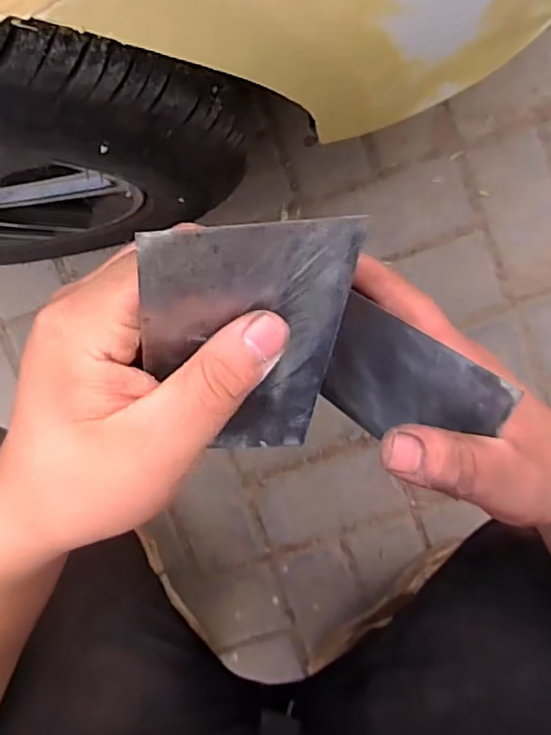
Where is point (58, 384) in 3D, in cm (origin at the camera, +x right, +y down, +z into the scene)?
(-7.1, 0.6, 18.8)

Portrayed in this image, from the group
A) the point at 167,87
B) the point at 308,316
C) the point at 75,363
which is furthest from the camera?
the point at 167,87

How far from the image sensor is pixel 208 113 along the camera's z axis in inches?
13.22

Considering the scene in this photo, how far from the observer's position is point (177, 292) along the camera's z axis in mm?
190

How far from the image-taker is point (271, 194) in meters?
0.72

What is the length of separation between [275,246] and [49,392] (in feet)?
0.29

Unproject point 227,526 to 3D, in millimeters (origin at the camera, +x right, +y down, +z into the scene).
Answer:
(-63, 210, 768)

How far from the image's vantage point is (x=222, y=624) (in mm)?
783

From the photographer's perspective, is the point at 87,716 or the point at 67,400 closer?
the point at 67,400

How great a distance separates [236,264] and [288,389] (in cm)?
7.5

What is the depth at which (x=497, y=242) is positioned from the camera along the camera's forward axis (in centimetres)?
72.5

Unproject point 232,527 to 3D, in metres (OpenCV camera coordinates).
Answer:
(-0.057, 0.211, 0.769)

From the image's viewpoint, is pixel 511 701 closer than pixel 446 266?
Yes

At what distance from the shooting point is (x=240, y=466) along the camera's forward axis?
75.5 cm

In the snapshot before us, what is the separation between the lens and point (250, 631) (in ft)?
2.58

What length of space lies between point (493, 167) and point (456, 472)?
1.995ft

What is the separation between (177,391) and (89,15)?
0.391 ft

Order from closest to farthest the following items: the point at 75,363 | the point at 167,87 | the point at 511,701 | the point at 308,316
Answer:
the point at 75,363 → the point at 308,316 → the point at 167,87 → the point at 511,701

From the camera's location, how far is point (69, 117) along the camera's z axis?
0.883 feet

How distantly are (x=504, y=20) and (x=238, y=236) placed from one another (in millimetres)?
234

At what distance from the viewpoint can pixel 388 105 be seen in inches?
15.37

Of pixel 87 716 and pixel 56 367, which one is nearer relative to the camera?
pixel 56 367

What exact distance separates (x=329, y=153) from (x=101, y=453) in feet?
1.98
